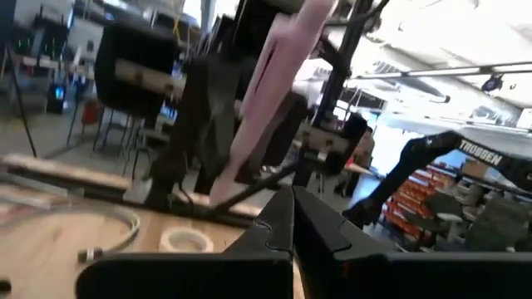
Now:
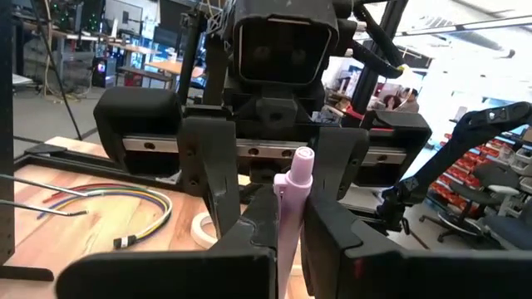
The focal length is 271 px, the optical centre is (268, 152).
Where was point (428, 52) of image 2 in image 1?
[381, 95]
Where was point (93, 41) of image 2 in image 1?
[52, 69]
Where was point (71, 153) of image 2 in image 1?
[32, 171]
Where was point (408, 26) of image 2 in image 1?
[362, 71]
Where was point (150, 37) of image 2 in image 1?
hidden
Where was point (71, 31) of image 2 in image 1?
[29, 55]
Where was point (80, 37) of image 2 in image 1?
[38, 63]
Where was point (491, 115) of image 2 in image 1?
[429, 141]
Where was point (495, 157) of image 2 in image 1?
[441, 188]
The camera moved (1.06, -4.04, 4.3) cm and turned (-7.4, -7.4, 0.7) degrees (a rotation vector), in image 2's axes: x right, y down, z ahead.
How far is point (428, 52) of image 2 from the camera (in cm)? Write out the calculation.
In image 1: (381, 95)
Lens distortion: small
With the camera's turn undone = (381, 95) rotated by (7.4, 7.4, -0.7) degrees = (429, 50)
Shift in y = 50 - 52 = -2 px, too small to triangulate
Depth by eye ≈ 461.9 cm
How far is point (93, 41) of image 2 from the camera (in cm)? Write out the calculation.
In image 1: (52, 69)
Lens distortion: small
With the camera's turn undone = (52, 69) rotated by (7.4, 7.4, -0.7) degrees = (95, 41)
Shift in x = 95 - 93 = 2 px, too small to triangulate
Depth by eye ≈ 423.3 cm
